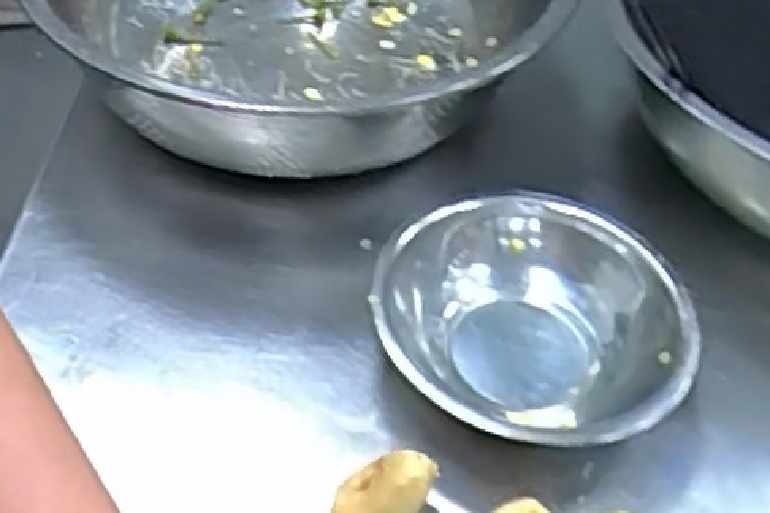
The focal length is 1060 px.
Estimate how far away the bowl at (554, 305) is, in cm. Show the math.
Edge pixels: (372, 319), (697, 319)
Actual size ≈ 17.4 cm
Size in the image = 697 − 372 = 325 px
Distance from the camera = focal length × actual size / size in the image = 1060 × 17.4 / 325 = 56.8 cm
